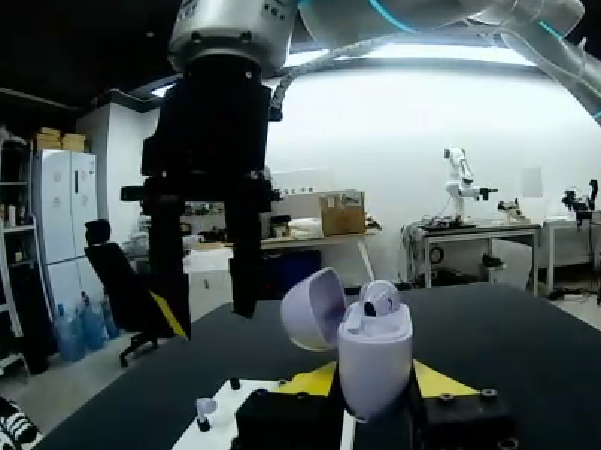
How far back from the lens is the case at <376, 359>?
0.09 m

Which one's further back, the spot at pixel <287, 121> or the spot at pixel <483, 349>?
The spot at pixel <287, 121>

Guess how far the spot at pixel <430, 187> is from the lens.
2.92 m

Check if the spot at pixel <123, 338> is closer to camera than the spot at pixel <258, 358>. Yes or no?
No

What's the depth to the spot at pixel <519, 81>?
2.66 m

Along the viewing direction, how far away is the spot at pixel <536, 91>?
2.61 m

